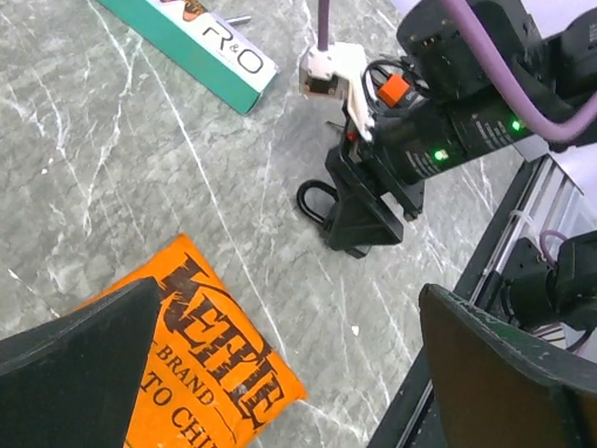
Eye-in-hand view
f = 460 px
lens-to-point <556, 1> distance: 0.59 m
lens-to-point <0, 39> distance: 0.38 m
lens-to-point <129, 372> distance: 0.12 m
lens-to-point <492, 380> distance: 0.09 m
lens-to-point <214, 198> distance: 0.42 m
